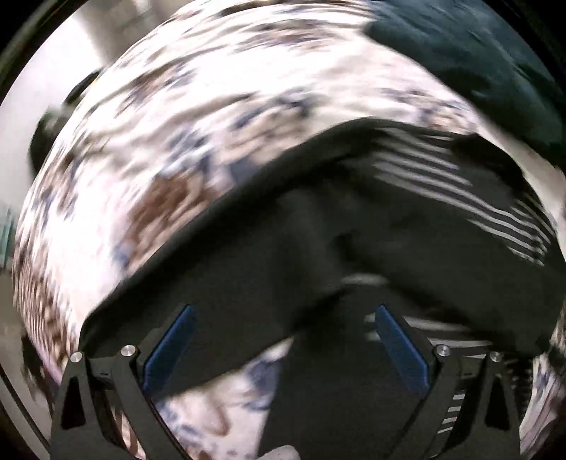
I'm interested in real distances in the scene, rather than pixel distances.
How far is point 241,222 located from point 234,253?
0.030 m

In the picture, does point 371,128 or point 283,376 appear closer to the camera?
point 283,376

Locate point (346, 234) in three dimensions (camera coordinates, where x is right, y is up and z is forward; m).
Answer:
(0.057, 0.006, 0.199)

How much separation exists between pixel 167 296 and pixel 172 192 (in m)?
0.118

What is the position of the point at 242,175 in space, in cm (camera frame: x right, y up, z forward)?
(-5.0, 7.3, 23.3)

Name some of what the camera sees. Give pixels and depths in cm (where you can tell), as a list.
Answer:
- dark teal fabric (478,57)
- small black garment (283,255): 19.0 cm

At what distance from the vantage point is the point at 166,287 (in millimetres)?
188

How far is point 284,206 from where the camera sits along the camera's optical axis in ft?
0.647

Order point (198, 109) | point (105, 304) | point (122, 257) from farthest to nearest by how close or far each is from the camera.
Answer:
point (198, 109)
point (122, 257)
point (105, 304)

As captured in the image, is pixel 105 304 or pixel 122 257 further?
pixel 122 257

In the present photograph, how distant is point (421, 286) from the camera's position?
0.183 meters

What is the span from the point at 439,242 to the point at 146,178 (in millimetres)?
359

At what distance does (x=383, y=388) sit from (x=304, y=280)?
0.136 m

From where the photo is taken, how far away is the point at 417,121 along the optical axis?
0.238 meters

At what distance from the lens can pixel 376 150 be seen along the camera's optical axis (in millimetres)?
220

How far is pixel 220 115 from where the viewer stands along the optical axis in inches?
10.05

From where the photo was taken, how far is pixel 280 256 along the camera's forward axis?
0.624 ft

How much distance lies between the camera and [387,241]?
197mm
